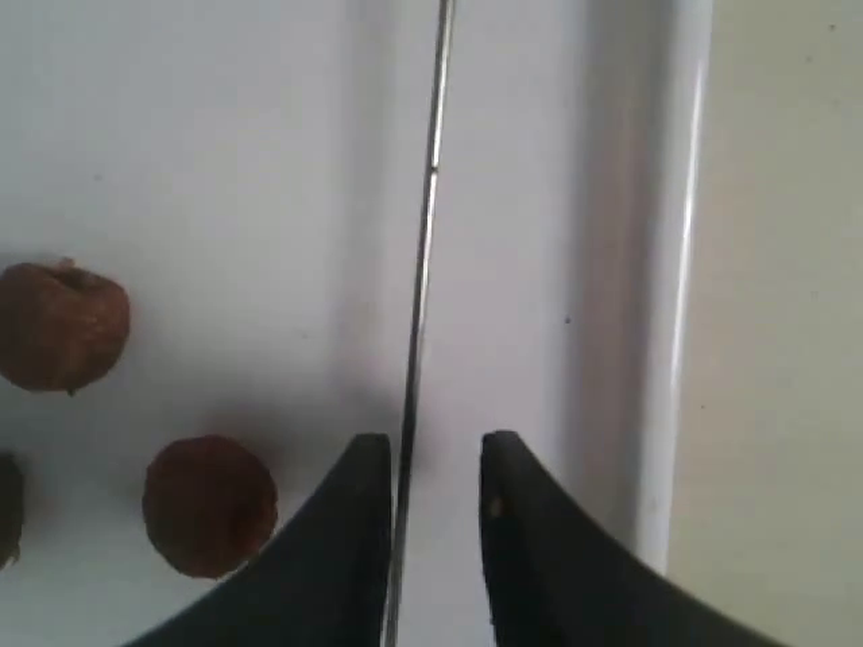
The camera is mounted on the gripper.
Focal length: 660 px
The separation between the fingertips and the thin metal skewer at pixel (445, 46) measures 8.0 cm.
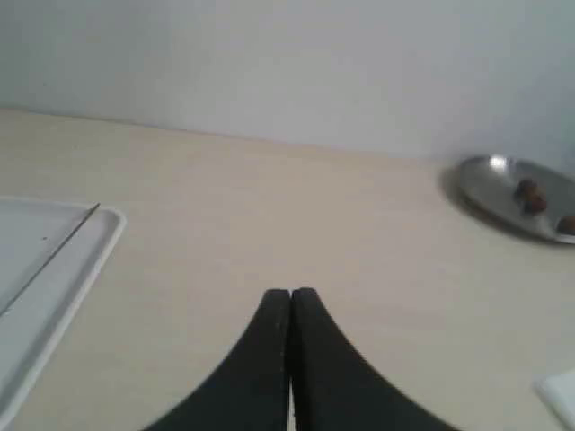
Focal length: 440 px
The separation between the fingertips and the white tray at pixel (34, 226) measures 39.5 cm.
